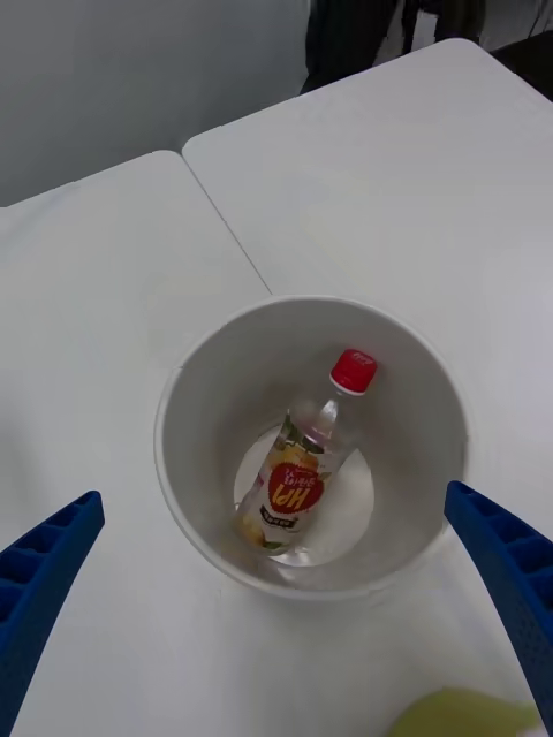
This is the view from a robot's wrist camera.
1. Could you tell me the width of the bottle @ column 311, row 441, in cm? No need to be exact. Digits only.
6
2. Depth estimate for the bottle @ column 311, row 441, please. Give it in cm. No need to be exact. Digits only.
37
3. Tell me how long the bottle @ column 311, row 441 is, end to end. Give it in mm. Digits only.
195
